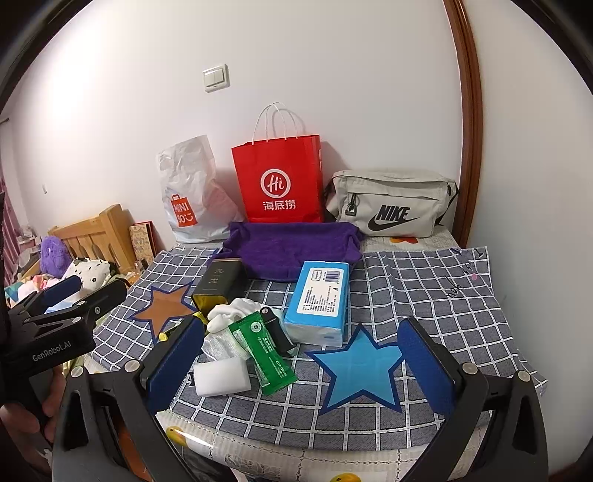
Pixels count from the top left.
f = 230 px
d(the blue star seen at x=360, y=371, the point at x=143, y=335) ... 43 cm
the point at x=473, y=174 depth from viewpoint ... 55 cm
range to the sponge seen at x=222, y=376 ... 28 cm
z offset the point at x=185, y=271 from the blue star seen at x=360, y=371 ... 26 cm
